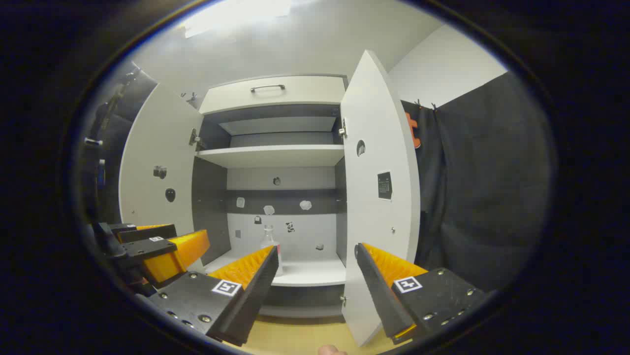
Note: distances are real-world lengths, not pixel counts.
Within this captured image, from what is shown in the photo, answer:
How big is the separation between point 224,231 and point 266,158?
420 millimetres

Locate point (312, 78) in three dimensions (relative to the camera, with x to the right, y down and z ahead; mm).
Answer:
(-13, -409, 452)

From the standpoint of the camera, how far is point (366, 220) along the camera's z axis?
29.8 cm

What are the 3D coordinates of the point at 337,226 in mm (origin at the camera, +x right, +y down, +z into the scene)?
(98, 234, 696)

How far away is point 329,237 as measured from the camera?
28.07 inches

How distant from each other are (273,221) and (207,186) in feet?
1.128

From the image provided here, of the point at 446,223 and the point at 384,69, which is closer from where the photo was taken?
the point at 384,69

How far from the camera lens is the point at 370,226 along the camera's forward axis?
10.87 inches

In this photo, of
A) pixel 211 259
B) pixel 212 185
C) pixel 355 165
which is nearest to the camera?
pixel 355 165

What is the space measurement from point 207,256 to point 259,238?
287mm

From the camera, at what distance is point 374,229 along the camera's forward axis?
0.259m

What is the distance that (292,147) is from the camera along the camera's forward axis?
43.4 centimetres

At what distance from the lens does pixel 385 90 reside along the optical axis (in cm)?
18.2

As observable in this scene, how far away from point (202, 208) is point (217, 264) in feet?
0.776

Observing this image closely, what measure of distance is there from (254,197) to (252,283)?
25.59 inches

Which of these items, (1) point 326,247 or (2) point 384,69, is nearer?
(2) point 384,69

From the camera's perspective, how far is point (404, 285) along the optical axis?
60 millimetres

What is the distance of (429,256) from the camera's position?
30.22 inches

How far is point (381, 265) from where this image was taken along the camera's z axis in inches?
3.89

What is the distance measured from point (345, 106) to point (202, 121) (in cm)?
46.9

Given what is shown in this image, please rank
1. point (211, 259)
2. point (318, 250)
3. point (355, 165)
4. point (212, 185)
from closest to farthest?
1. point (355, 165)
2. point (211, 259)
3. point (212, 185)
4. point (318, 250)

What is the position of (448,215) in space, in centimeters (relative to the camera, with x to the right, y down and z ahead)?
(83.5, 24.5, 72.6)

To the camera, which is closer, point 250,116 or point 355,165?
point 355,165
